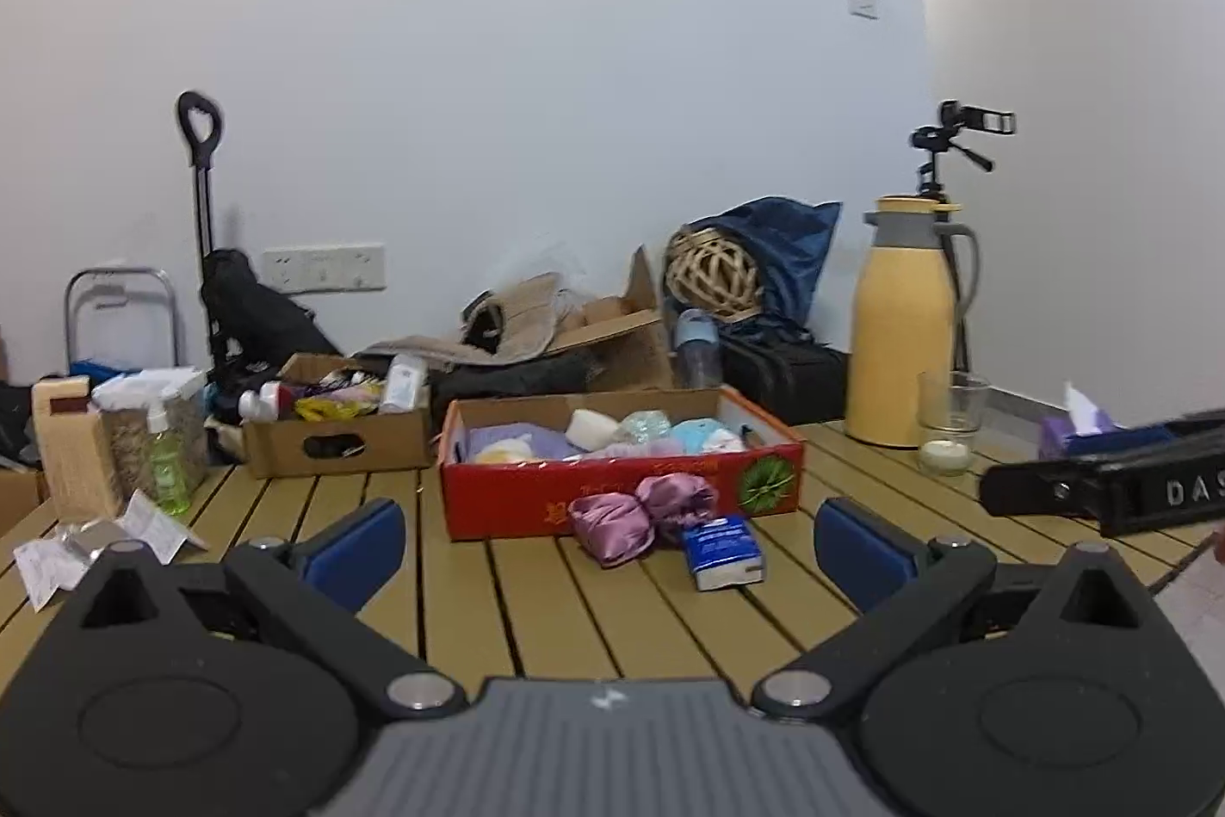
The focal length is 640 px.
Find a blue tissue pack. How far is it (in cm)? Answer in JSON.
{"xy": [723, 551], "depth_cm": 47.3}
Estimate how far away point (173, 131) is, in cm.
105.5
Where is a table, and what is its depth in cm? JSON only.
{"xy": [529, 615], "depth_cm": 42.2}
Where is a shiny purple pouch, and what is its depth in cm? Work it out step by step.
Pixel: (637, 523)
Endpoints: (576, 539), (648, 515)
Size in the image = √((648 − 576)² + (539 − 515)²) = 76 px
Actual size ≈ 6.2 cm
Distance = focal length × actual size / size in the image = 640 × 6.2 / 76 = 52.2 cm
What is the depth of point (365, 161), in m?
1.191
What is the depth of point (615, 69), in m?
1.297
